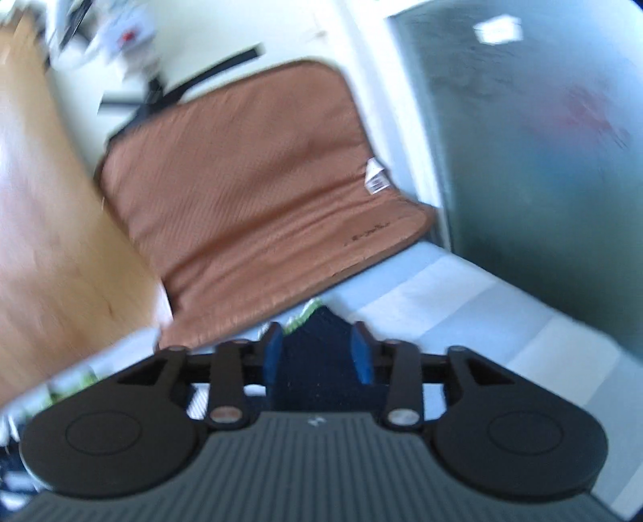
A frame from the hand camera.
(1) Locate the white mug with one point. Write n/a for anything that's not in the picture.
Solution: n/a
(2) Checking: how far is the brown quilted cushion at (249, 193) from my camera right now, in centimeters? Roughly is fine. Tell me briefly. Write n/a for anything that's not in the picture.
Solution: Around 36 cm.
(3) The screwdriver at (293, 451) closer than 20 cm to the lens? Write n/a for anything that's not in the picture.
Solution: n/a
